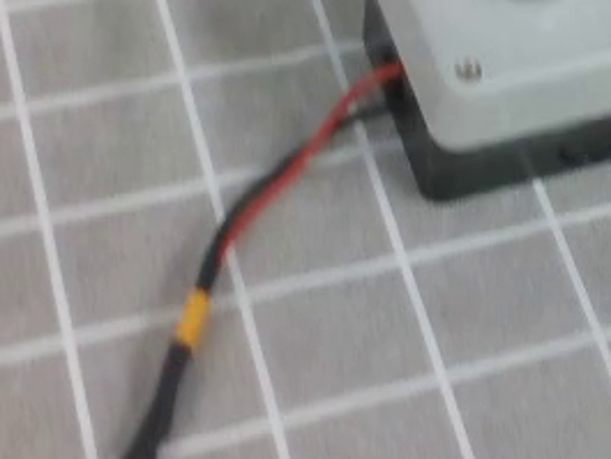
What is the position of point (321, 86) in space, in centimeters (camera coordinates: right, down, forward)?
(0.5, -4.5, 44.0)

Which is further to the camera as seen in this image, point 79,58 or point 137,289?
point 79,58

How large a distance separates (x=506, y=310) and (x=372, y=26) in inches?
3.85

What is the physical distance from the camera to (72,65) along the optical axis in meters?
0.441

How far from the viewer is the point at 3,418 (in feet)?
1.277

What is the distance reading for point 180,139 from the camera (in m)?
0.430

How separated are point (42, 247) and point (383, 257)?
0.097 metres

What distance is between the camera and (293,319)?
40.4 cm

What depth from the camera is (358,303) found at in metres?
0.407

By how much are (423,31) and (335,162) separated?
6.8 cm

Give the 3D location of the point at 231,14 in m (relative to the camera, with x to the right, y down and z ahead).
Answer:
(-0.024, -0.069, 0.451)

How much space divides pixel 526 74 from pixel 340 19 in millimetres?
102

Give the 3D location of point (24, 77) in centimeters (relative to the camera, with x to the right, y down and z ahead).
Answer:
(-8.5, -4.7, 43.8)

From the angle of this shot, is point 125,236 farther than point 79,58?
No

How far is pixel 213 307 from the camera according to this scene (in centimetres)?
40.5

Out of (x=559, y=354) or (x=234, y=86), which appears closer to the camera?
(x=559, y=354)

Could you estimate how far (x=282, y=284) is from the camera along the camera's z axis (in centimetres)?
40.9

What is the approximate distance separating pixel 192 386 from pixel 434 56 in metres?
0.113

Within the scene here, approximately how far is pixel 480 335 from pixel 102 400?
0.106m

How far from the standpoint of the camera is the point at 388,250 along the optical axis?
0.415m

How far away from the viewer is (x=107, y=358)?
1.305 ft
